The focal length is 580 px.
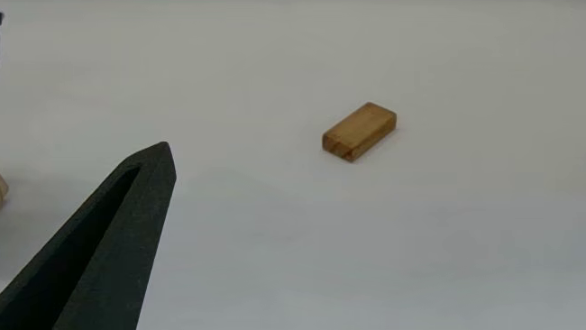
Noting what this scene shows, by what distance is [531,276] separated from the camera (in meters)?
0.329

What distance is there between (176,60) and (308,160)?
0.211 metres

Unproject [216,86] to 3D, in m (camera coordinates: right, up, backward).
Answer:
(-0.066, 0.070, -0.531)

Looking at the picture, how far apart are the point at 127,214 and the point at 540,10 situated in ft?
2.034

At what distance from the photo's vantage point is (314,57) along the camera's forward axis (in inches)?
22.02

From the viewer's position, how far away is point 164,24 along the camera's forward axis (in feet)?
2.095

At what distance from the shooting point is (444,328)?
30.6 centimetres

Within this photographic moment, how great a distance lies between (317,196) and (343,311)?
3.92 inches

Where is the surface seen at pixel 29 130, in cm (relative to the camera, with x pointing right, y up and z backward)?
(-21.2, 2.8, -49.2)

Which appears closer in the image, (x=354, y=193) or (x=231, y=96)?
(x=354, y=193)

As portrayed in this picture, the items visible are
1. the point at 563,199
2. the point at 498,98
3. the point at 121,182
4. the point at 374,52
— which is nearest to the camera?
the point at 121,182

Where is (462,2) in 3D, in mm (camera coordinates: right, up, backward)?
(191, 182, -642)

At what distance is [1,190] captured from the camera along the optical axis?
1.340 feet

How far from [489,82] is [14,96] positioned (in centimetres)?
42.1

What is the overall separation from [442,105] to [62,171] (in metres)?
0.301

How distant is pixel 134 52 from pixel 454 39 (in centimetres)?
31.7

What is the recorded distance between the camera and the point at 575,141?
42.8cm

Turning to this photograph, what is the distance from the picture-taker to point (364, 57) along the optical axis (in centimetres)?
55.3

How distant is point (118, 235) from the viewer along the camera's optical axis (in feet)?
0.309

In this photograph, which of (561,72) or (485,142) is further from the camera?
(561,72)

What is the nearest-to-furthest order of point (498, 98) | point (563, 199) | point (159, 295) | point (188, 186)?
1. point (159, 295)
2. point (563, 199)
3. point (188, 186)
4. point (498, 98)

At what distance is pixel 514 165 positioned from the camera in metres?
0.410

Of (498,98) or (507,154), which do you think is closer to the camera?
(507,154)
